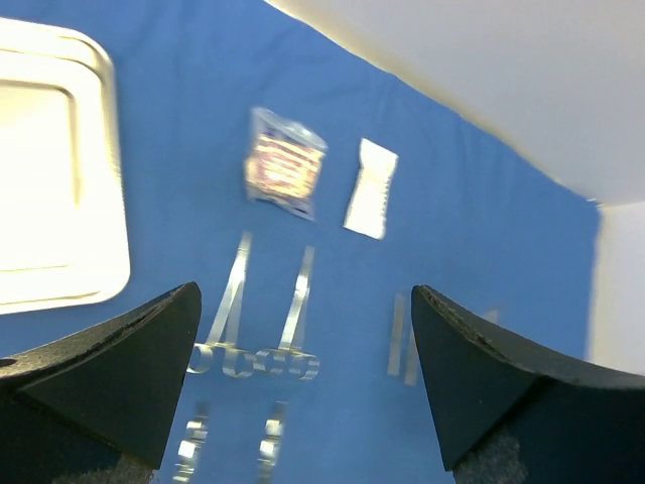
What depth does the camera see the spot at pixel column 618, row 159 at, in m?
0.669

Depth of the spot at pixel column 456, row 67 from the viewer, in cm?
54.3

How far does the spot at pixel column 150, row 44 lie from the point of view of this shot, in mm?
414

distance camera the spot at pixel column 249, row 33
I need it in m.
0.466

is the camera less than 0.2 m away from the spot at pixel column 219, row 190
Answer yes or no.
No

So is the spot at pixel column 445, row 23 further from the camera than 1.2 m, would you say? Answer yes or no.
No

